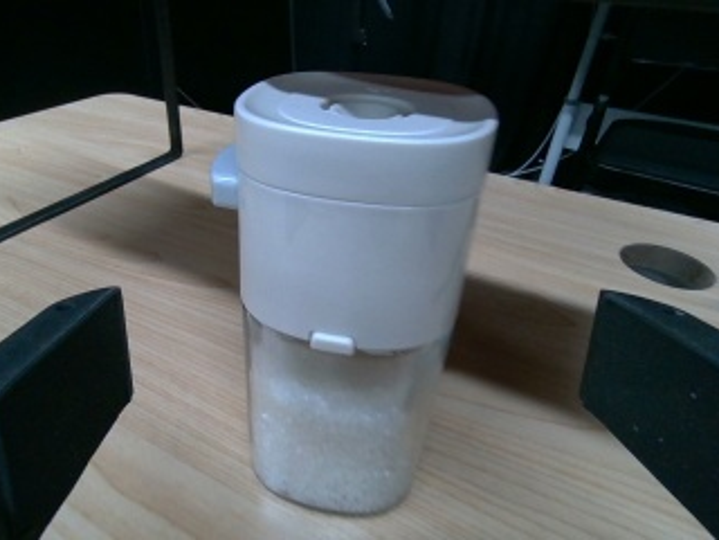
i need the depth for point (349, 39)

1.364 metres, roughly.

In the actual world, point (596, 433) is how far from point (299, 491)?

~0.100 metres

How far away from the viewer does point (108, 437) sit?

Close to 0.146 metres.

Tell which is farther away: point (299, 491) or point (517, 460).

Point (517, 460) is deeper.

